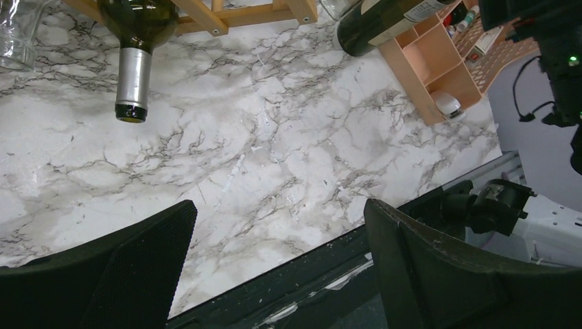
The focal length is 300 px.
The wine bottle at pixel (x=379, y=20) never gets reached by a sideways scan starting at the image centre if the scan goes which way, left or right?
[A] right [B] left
[B]
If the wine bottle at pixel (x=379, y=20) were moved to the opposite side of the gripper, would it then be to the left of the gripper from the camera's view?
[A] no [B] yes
[B]
